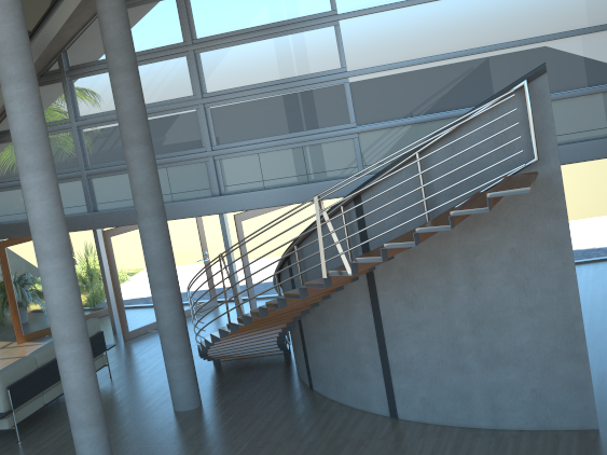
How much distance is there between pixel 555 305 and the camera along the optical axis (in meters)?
9.66

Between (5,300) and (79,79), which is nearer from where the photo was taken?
(79,79)

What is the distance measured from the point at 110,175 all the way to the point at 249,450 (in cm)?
738

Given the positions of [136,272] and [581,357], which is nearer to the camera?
[581,357]

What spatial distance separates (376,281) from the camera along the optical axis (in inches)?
418

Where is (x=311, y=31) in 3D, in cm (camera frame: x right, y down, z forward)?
(12, -308, 1502)

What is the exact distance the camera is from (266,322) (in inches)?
448

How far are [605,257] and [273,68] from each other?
654 cm

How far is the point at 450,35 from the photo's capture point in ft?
48.0

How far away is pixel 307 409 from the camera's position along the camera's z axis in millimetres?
11655

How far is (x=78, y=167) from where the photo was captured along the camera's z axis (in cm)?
1680

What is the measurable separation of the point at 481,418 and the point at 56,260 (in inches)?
186

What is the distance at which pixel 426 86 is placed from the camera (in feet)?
48.7

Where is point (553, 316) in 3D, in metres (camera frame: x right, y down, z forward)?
(2.44, 0.87, 9.68)

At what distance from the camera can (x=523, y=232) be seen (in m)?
9.62

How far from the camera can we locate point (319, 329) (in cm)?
1171

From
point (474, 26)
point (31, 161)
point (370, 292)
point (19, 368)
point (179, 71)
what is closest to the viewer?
point (31, 161)

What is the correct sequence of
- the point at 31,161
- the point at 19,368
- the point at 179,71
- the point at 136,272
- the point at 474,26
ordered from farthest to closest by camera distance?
the point at 136,272 > the point at 179,71 > the point at 474,26 > the point at 19,368 > the point at 31,161

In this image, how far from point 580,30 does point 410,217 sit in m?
5.82

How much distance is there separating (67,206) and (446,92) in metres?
7.06

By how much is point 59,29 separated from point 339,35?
4.63 meters

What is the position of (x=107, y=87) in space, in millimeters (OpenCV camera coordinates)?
(-3390, -2415, 16257)

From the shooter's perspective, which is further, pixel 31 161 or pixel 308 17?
pixel 308 17
